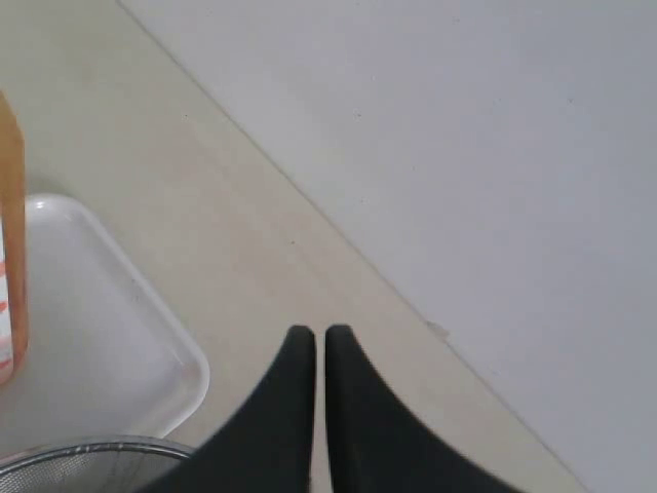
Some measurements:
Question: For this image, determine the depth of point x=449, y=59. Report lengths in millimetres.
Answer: around 352 millimetres

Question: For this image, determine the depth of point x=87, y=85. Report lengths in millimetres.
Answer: around 468 millimetres

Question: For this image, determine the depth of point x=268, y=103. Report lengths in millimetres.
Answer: around 479 millimetres

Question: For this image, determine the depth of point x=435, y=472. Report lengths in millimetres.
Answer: around 65 millimetres

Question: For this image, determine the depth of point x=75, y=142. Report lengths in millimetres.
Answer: around 425 millimetres

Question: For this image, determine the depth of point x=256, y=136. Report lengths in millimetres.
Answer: around 507 millimetres

